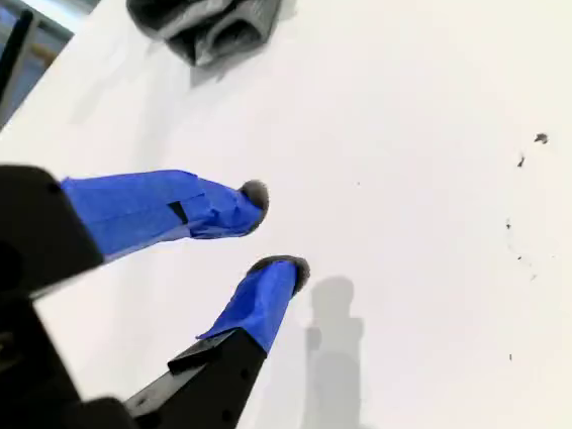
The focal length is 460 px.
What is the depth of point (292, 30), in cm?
27.4
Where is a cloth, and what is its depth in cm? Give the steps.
Location: (210, 19)
Opposite edges: (134, 22), (274, 22)
Size in the image = 274 - 134 = 140 px
True size ≈ 8.9 cm
Depth = focal length × true size / size in the image = 460 × 8.9 / 140 = 29.2 cm
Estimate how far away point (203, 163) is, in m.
0.276
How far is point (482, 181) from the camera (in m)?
0.151
